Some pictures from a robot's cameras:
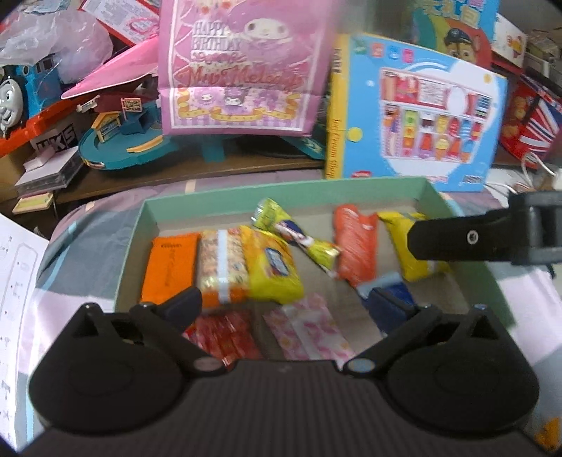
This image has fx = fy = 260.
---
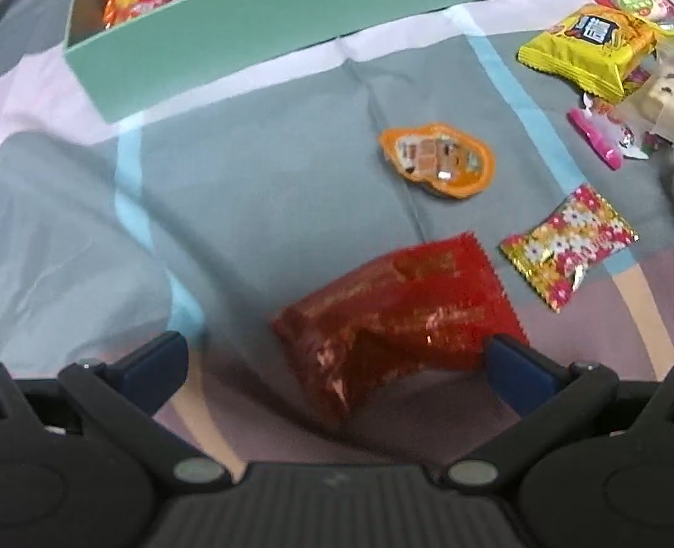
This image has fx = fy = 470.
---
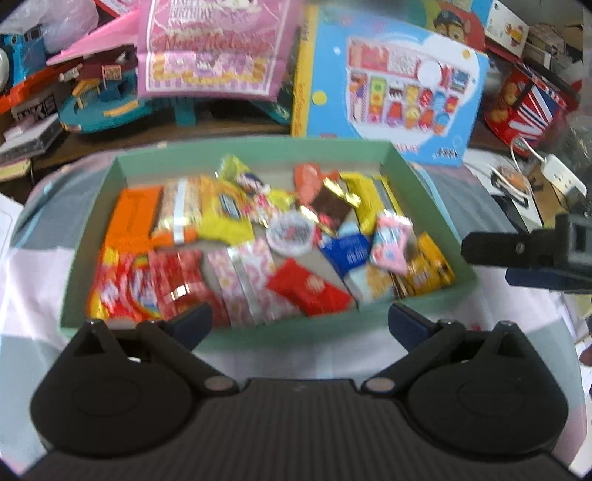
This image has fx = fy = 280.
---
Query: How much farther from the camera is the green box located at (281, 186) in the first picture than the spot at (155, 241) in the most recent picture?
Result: 6.4 cm
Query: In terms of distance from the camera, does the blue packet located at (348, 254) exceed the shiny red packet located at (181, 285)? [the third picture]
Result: yes
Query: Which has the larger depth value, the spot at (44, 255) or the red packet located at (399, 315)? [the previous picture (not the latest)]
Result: the spot at (44, 255)
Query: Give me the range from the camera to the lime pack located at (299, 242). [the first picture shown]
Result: 28.6 cm
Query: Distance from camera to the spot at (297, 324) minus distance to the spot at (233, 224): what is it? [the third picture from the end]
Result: -10.1 cm
